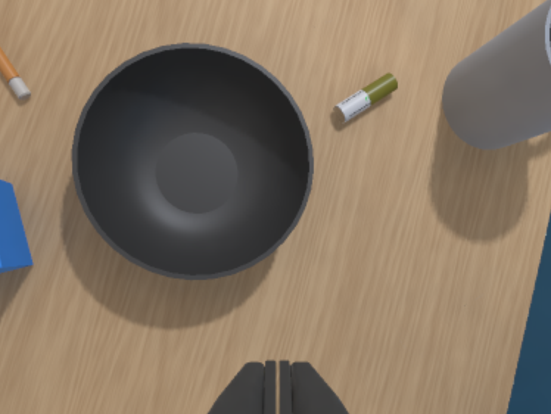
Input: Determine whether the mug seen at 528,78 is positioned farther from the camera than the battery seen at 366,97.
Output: no
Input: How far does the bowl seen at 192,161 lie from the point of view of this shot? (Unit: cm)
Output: 34.1 cm from the camera.
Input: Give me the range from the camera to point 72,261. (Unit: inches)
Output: About 12.8 in from the camera.
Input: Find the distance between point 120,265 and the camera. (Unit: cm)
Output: Roughly 33.0 cm from the viewpoint.
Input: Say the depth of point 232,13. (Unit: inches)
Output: Maybe 14.2 in.
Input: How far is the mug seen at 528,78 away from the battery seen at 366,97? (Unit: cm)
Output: roughly 10.7 cm
